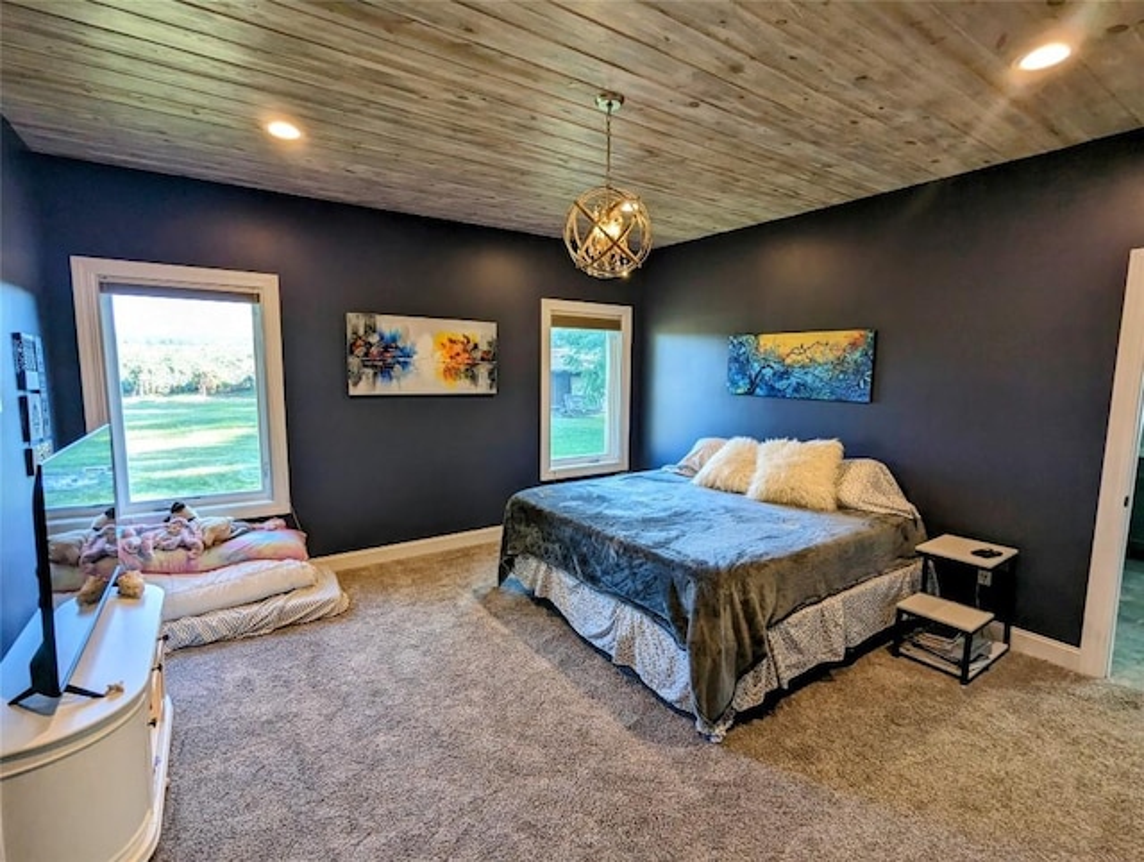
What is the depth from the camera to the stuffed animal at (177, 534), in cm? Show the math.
Opposite edges: (155, 546), (204, 546)
Physical size parallel to the image plane ≈ 27.9 cm
Apparent size = 204 − 155 = 49 px
Focal length ≈ 550 px
Distance = focal length × physical size ÷ apparent size = 550 × 27.9 ÷ 49 = 313.2 cm
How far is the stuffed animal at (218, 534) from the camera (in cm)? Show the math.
Opposite edges: (200, 530), (233, 530)
Physical size parallel to the image plane ≈ 20.0 cm
Apparent size = 233 − 200 = 33 px
Distance = focal length × physical size ÷ apparent size = 550 × 20.0 ÷ 33 = 333.3 cm
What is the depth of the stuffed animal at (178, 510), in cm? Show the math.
Opposite edges: (165, 517), (197, 516)
Physical size parallel to the image plane ≈ 19.1 cm
Apparent size = √((197 − 165)² + (517 − 516)²) = 32 px
Distance = focal length × physical size ÷ apparent size = 550 × 19.1 ÷ 32 = 328.3 cm
